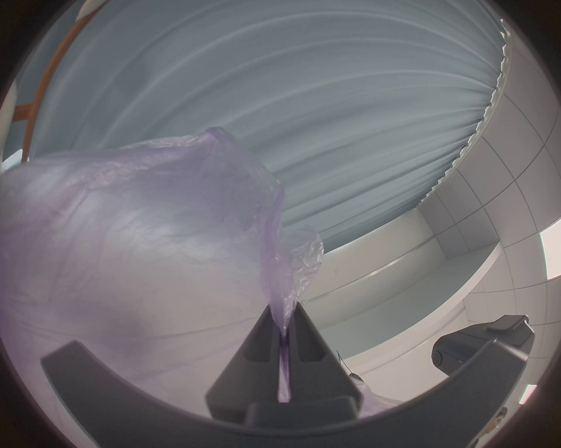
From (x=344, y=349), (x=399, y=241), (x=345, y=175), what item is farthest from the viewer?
(x=399, y=241)

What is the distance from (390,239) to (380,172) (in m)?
1.56

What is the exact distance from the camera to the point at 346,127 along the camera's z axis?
0.47 metres

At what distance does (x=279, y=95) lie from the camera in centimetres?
32.3

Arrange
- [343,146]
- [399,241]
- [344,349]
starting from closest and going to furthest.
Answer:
1. [343,146]
2. [344,349]
3. [399,241]

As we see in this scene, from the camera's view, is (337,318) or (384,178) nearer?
(384,178)

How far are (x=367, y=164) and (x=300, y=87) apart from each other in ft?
1.76

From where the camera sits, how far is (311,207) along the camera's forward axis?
908mm

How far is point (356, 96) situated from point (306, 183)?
0.41m

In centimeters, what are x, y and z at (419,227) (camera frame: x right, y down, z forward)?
(202.7, 4.1, 172.7)

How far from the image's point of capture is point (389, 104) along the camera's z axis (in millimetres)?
397

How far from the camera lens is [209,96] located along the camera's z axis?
29.2 centimetres

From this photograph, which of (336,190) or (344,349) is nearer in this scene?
(336,190)

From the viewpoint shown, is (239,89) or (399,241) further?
(399,241)

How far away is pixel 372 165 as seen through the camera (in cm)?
69.3

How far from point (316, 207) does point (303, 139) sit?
1.648ft

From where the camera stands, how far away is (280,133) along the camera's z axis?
17.84 inches

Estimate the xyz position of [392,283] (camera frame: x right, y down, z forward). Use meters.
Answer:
(1.535, 0.811, 1.704)

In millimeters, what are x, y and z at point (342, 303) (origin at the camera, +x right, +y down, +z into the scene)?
(863, 1115, 1889)

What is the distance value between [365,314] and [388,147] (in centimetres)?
195.3

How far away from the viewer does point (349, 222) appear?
1.32 metres

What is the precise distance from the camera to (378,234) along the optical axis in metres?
1.95

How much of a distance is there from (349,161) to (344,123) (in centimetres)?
21.3
